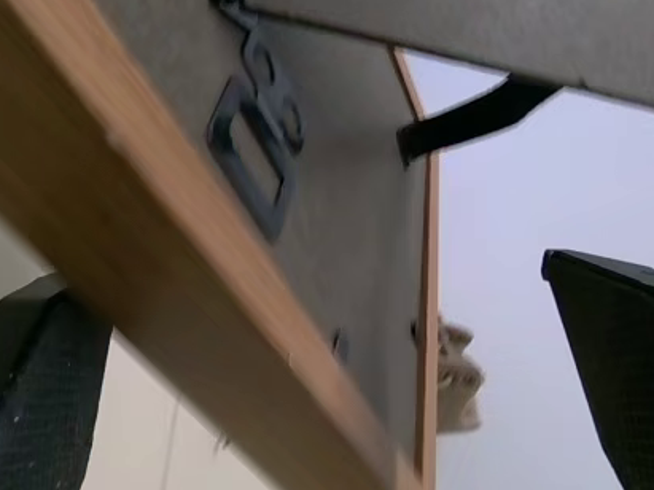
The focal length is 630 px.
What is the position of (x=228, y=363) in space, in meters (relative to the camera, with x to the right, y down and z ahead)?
(-0.014, 0.016, 0.086)

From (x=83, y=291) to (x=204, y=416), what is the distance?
0.105ft

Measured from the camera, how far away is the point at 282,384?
0.089 m

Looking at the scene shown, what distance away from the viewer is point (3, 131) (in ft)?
0.203

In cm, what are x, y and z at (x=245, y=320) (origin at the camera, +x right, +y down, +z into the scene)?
(-1.0, 1.0, 8.0)

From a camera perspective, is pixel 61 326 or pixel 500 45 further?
pixel 500 45

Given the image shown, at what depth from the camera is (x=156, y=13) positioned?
0.079m

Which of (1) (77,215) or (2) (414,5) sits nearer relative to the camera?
(1) (77,215)

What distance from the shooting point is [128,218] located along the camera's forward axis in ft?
0.223

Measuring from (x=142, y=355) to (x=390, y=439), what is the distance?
5.9cm

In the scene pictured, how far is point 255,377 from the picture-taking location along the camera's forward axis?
0.291 ft

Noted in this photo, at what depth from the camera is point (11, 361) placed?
0.064 meters

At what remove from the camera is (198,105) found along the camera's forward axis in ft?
0.275

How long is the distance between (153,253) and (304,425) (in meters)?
0.041

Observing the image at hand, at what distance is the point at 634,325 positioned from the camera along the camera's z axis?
0.272 ft

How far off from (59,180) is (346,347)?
66 mm

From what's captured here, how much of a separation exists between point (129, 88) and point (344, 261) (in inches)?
2.84

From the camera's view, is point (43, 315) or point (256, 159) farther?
point (256, 159)

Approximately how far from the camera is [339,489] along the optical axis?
0.115 metres

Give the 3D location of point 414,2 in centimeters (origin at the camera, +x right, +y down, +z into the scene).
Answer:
(1.4, -3.9, 10.0)
